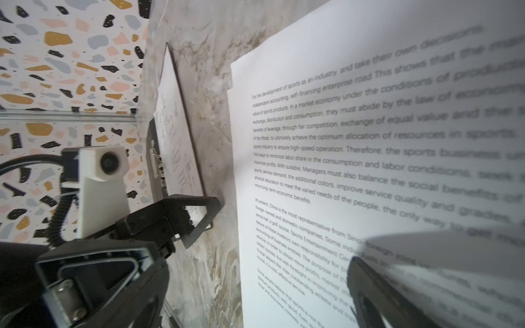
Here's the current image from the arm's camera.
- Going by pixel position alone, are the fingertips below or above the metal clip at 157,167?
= below
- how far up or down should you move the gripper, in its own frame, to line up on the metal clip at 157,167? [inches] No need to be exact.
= down: 5
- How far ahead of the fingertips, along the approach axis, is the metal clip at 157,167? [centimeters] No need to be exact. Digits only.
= 34
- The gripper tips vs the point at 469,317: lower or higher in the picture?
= higher
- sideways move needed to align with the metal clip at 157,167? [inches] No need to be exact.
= left: 10
